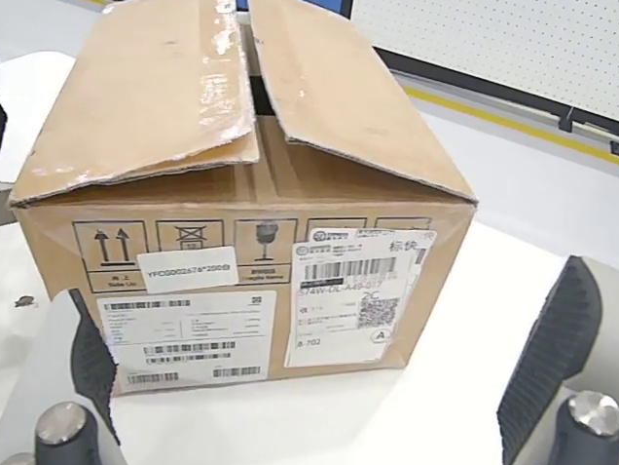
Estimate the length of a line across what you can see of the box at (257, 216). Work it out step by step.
Actual size ≈ 26.0 cm
Opposite edges: (47, 118), (435, 300)
Apparent size = √((435 − 47)² + (300 − 118)²) = 429 px
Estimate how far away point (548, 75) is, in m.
2.130
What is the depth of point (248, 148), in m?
0.235
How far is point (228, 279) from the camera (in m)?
0.270
